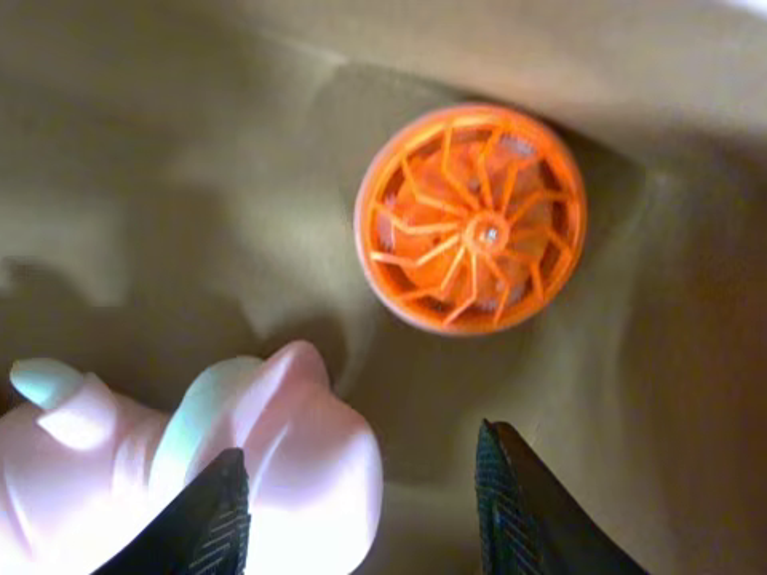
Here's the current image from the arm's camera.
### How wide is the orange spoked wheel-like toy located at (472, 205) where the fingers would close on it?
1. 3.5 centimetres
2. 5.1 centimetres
2. 5.1 centimetres

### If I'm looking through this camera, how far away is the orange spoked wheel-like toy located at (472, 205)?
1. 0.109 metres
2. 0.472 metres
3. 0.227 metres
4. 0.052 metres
1. 0.109 metres

